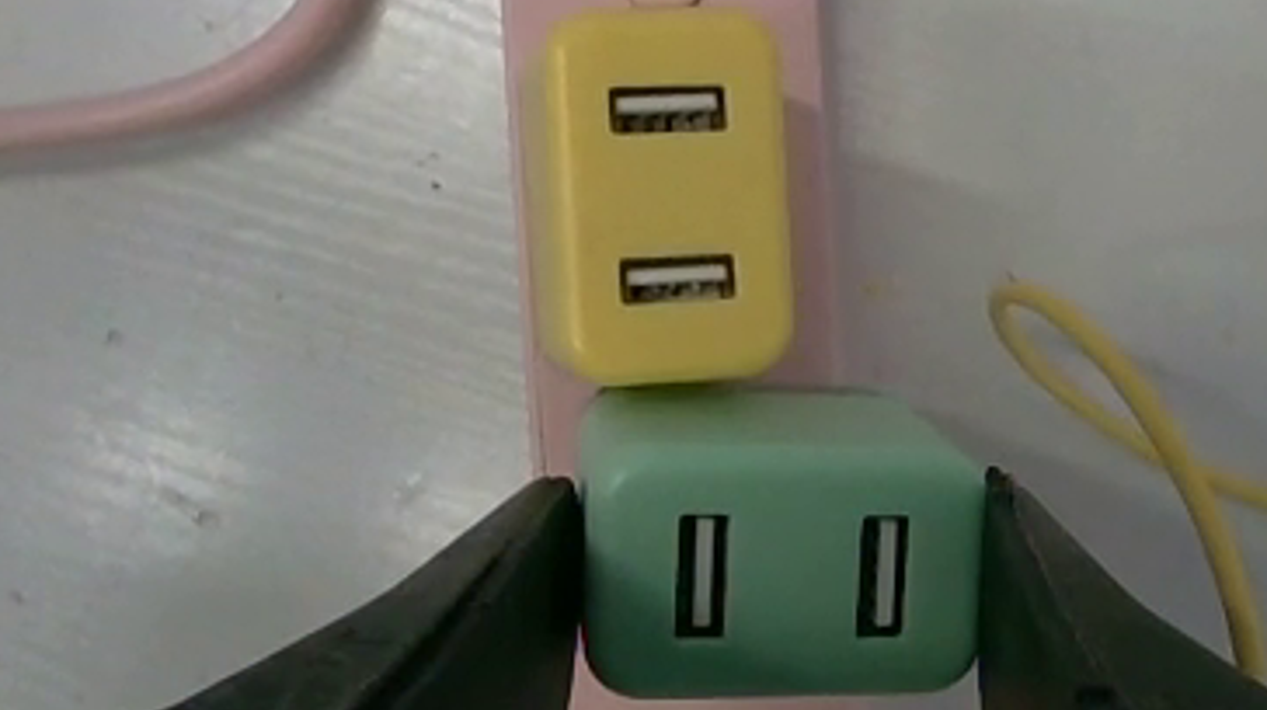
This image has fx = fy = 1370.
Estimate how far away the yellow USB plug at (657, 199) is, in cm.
14.7
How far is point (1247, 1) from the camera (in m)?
0.212
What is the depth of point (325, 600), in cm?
22.6
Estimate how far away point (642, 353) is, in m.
0.149
